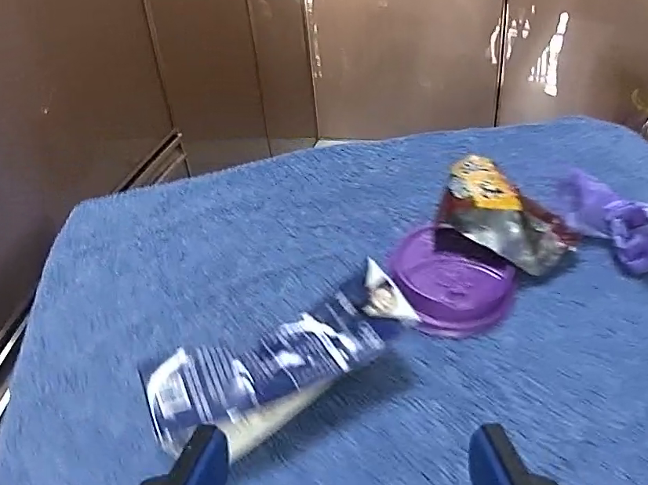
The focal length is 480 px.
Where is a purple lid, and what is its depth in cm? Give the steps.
Position in the image: (458, 285)
Edges: (391, 255), (503, 316)
Size in pixels = sqrt((503 - 391)^2 + (316 - 255)^2) = 128 px
True size: about 7.5 cm
Depth = focal length * true size / size in pixels = 480 * 7.5 / 128 = 28.1 cm
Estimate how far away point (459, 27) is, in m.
0.919
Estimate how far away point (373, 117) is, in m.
1.137
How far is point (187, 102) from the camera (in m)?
0.589
